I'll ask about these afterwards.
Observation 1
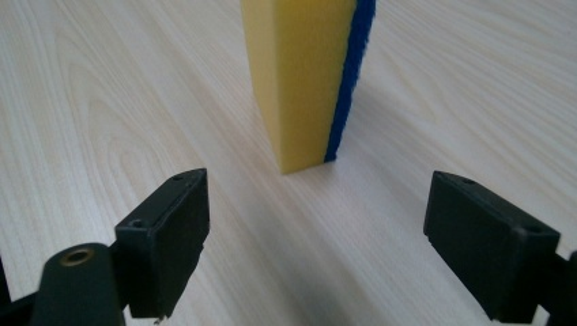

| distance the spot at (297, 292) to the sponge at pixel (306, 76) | 3.8 inches |
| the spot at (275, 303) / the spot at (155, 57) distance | 7.3 inches |
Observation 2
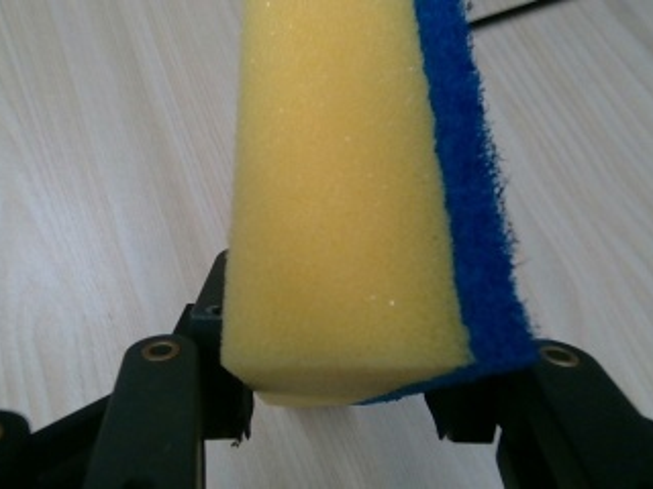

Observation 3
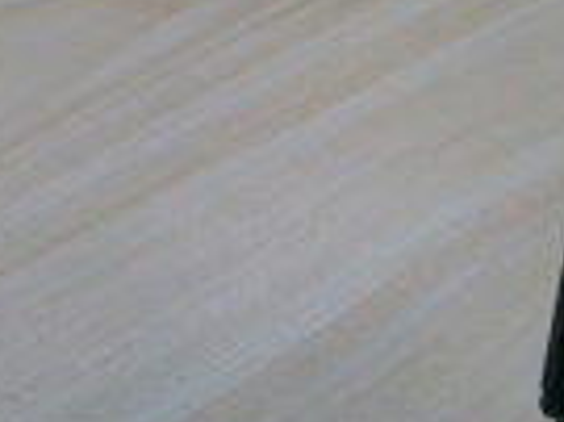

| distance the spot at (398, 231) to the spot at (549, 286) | 1.3 inches |
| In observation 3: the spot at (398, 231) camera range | 8.1 inches |
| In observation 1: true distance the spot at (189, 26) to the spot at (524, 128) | 9.7 inches |
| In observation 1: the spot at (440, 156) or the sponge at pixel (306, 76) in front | the sponge at pixel (306, 76) |
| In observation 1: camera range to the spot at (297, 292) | 5.4 inches |
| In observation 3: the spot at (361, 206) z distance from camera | 8.2 inches |
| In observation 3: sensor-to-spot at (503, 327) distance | 7.6 inches |
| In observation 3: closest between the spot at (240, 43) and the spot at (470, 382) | the spot at (470, 382) |
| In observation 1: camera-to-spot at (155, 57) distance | 8.5 inches |
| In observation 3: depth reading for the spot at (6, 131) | 8.0 inches |
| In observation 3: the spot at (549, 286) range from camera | 8.0 inches |
